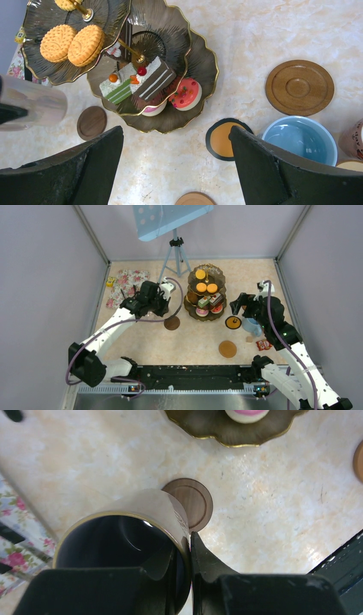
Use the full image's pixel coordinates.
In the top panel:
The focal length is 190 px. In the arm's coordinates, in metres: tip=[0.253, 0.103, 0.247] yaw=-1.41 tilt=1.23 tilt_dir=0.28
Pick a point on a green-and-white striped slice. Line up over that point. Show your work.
Green-and-white striped slice: at (117, 90)
Going straight down, the gripper lands at: (216, 153)
Offset right in the picture ≈ -0.128 m
Offset up in the picture ≈ 0.086 m
Picture right, in the arm's axes = (cos(yaw), sin(yaw)) = (cos(-1.41), sin(-1.41)) = (0.160, -0.987)
Picture up, in the arm's axes = (-sin(yaw), cos(yaw)) = (0.987, 0.160)
Move = offset right × picture right + offset up × picture up = -0.128 × (0.160, -0.987) + 0.086 × (0.987, 0.160) = (0.064, 0.140) m
Goal = tip + move = (0.253, 0.103) + (0.064, 0.140) = (0.317, 0.243) m
Length of the move = √(0.064² + 0.140²) = 0.154 m
Lined up before moving (within 0.02 m)? 0.154 ≥ 0.02, so no
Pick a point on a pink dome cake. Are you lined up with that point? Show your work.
Pink dome cake: at (186, 94)
Going straight down, the gripper lands at: (216, 153)
Offset right in the picture ≈ -0.045 m
Offset up in the picture ≈ 0.109 m
Picture right, in the arm's axes = (cos(yaw), sin(yaw)) = (cos(-1.41), sin(-1.41)) = (0.160, -0.987)
Picture up, in the arm's axes = (-sin(yaw), cos(yaw)) = (0.987, 0.160)
Move = offset right × picture right + offset up × picture up = -0.045 × (0.160, -0.987) + 0.109 × (0.987, 0.160) = (0.100, 0.062) m
Goal = tip + move = (0.253, 0.103) + (0.100, 0.062) = (0.353, 0.165) m
Length of the move = √(0.100² + 0.062²) = 0.118 m
Lined up (within 0.02 m)? 0.118 ≥ 0.02, so no
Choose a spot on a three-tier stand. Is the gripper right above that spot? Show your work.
Three-tier stand: at (204, 64)
Going straight down, the gripper lands at: (216, 153)
Offset right in the picture ≈ -0.010 m
Offset up in the picture ≈ 0.178 m
Picture right, in the arm's axes = (cos(yaw), sin(yaw)) = (cos(-1.41), sin(-1.41)) = (0.160, -0.987)
Picture up, in the arm's axes = (-sin(yaw), cos(yaw)) = (0.987, 0.160)
Move = offset right × picture right + offset up × picture up = -0.010 × (0.160, -0.987) + 0.178 × (0.987, 0.160) = (0.174, 0.038) m
Goal = tip + move = (0.253, 0.103) + (0.174, 0.038) = (0.427, 0.141) m
Length of the move = √(0.174² + 0.038²) = 0.178 m
Lined up (within 0.02 m)? 0.178 ≥ 0.02, so no
